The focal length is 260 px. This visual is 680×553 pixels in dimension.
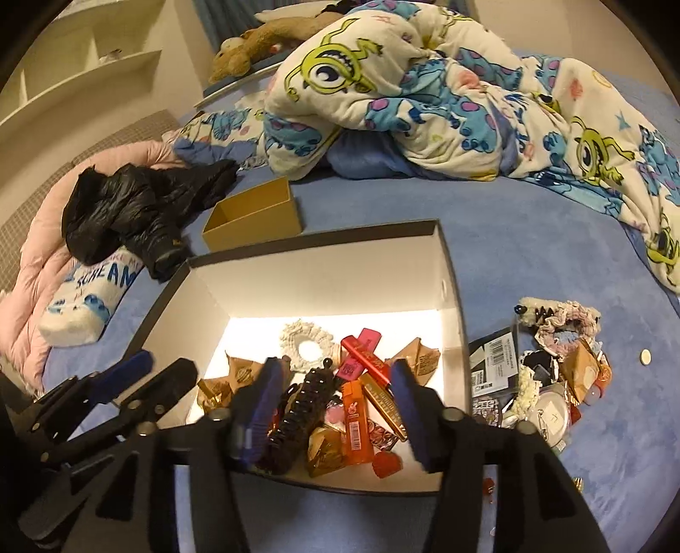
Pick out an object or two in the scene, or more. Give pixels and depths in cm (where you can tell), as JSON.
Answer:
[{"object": "coin", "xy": [646, 356]}, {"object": "orange lighter", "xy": [355, 419], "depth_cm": 21.2}, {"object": "white scrunchie", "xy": [304, 343], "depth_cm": 31.2}]

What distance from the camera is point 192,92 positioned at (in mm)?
1026

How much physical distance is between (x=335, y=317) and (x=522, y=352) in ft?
0.745

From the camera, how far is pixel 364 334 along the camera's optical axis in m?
0.292

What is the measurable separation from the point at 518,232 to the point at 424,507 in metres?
0.408

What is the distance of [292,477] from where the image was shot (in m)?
0.191

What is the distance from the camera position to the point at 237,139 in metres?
1.033

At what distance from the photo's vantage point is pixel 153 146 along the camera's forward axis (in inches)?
34.35

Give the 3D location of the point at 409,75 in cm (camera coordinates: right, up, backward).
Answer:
(16.4, 48.7, -41.4)

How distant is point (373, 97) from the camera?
1.477ft

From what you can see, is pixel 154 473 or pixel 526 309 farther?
pixel 526 309

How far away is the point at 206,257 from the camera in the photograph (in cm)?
29.5

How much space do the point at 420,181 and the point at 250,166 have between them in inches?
33.70

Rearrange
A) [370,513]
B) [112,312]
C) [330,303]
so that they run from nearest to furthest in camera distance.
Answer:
1. [370,513]
2. [330,303]
3. [112,312]

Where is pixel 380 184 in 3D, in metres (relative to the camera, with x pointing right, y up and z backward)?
(0.110, 0.267, -0.591)

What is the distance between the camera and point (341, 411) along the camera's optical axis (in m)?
0.231

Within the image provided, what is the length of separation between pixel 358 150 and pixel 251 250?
0.455 m
